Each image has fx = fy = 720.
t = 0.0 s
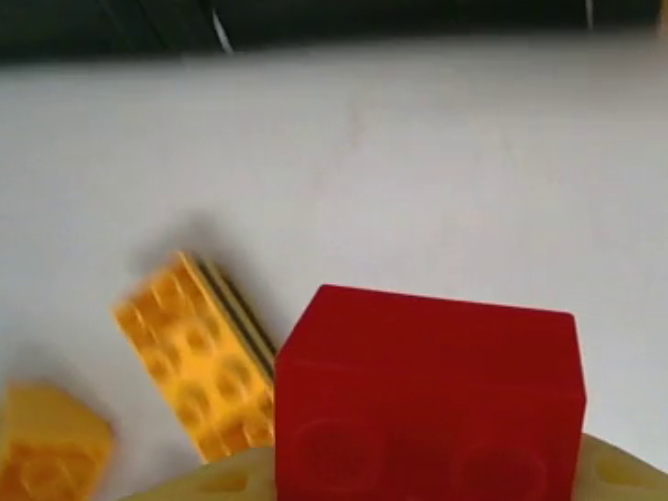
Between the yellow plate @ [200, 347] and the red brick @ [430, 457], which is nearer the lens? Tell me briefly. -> The red brick.
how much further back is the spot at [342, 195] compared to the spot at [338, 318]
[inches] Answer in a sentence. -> It's 5.3 inches farther away.
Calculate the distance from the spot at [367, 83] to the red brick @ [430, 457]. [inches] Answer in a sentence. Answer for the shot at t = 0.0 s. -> I get 5.9 inches.
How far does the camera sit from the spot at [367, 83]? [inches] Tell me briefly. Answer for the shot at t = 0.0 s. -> Roughly 8.1 inches.
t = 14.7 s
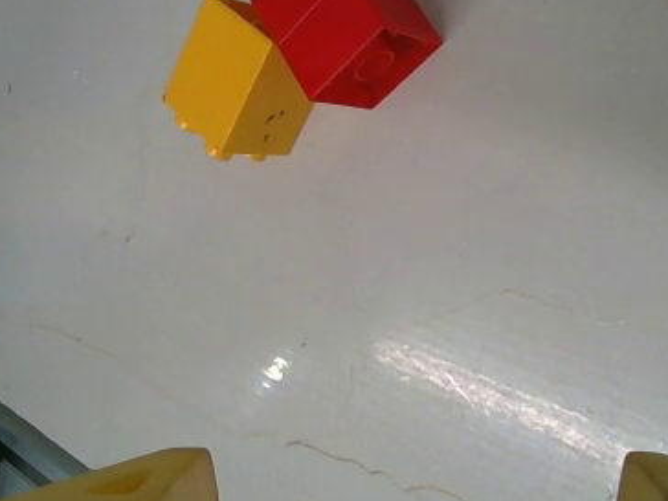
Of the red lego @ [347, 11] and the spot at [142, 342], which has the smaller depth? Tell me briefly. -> Looks like the red lego @ [347, 11].
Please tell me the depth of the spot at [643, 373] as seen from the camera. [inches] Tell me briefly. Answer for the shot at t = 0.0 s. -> Somewhere near 7.5 inches.
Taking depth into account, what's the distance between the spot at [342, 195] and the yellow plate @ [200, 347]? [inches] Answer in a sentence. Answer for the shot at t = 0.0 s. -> I'd say 2.4 inches.
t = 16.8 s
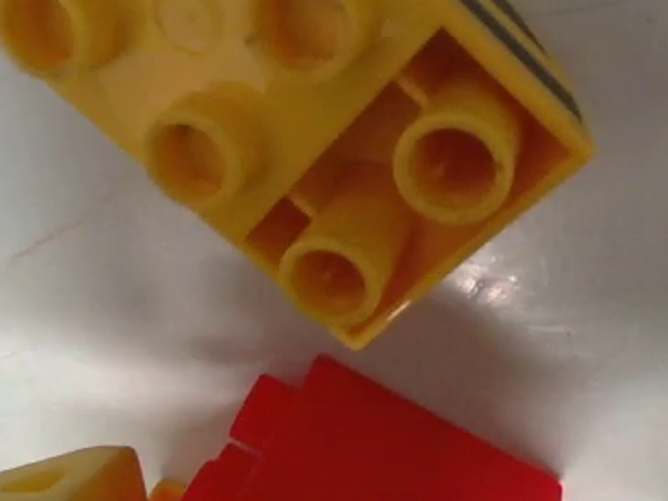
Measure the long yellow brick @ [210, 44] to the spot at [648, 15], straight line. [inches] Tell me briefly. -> ~1.6 inches
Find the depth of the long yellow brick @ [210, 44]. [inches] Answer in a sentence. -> I'd say 2.4 inches.
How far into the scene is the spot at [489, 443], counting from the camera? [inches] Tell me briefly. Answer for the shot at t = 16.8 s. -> Around 3.8 inches.
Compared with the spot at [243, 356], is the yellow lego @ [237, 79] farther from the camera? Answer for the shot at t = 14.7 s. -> Nope.
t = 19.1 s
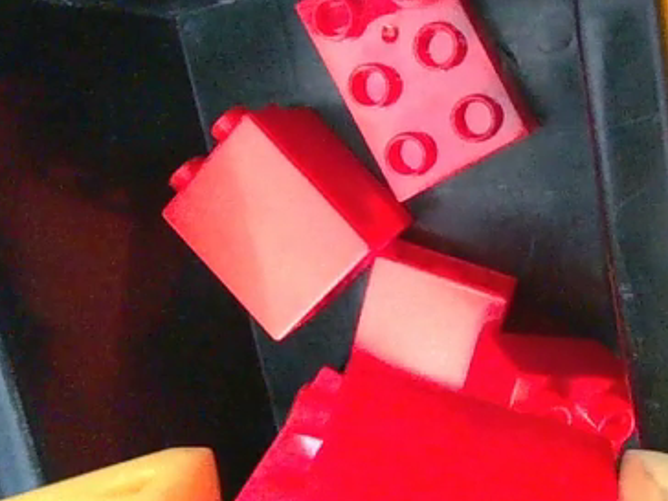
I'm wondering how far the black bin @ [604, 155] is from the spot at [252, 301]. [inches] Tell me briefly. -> Roughly 3.6 inches.
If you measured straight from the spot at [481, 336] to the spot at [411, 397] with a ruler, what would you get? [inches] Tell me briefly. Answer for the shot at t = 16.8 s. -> Roughly 0.6 inches.
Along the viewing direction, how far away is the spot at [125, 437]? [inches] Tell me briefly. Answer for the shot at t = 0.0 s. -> Estimated at 9.8 inches.
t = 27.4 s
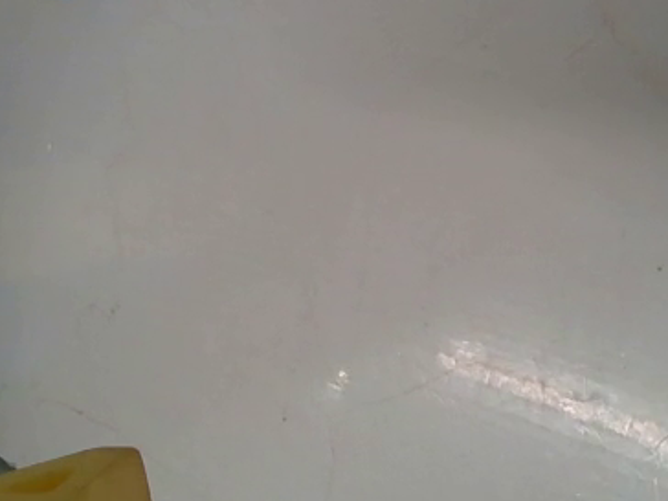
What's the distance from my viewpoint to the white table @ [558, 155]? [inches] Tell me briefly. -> Somewhere near 6.4 inches.
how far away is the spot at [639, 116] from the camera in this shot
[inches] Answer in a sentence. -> Its depth is about 5.9 inches.
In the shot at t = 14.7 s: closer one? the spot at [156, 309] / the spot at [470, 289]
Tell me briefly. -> The spot at [470, 289], it seems.
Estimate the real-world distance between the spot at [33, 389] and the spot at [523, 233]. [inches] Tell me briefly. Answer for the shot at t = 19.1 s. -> Approximately 4.2 inches.
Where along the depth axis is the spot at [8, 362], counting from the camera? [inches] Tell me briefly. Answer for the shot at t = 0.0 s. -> About 10.4 inches from the camera.
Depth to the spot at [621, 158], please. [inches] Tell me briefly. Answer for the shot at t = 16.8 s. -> About 2.9 inches.
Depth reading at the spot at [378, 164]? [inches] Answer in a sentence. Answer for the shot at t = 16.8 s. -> The spot at [378, 164] sits about 2.7 inches away.
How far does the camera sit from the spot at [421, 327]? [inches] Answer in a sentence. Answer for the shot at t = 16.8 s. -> It's about 3.6 inches away.
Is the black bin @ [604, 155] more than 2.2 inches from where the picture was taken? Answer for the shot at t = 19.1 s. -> Yep.
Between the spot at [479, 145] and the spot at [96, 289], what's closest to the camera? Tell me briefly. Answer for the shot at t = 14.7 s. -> the spot at [479, 145]
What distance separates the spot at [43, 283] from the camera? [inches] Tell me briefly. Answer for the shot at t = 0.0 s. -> 10.0 inches.
